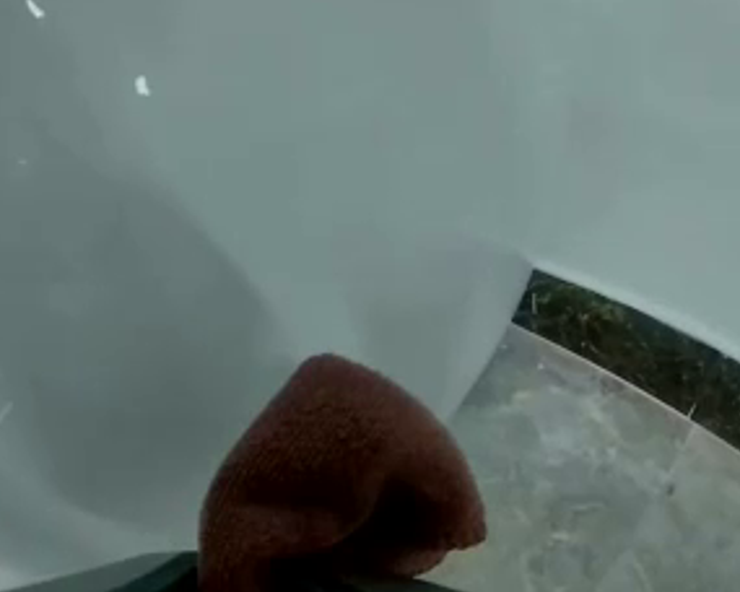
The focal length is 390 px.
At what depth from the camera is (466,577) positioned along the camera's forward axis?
0.292 meters

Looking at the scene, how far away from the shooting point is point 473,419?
17.70 inches

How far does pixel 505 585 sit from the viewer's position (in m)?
0.285

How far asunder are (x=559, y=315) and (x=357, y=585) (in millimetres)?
550

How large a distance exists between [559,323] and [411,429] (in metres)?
0.532

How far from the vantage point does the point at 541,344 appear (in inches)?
22.33

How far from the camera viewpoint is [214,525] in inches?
3.07

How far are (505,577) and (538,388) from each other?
0.251 meters

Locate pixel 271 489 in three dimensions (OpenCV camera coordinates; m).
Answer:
(-0.021, 0.045, 0.082)

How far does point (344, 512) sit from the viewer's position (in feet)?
0.270

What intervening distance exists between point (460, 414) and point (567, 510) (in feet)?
0.507

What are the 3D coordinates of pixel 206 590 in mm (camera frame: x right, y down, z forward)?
(-35, 70, 71)

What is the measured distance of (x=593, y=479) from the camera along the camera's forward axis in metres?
0.376

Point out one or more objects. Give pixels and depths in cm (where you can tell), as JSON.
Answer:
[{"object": "glossy bowl", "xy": [94, 172]}, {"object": "cloth", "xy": [315, 479], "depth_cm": 8.4}]

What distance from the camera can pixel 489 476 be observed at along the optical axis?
0.383 meters
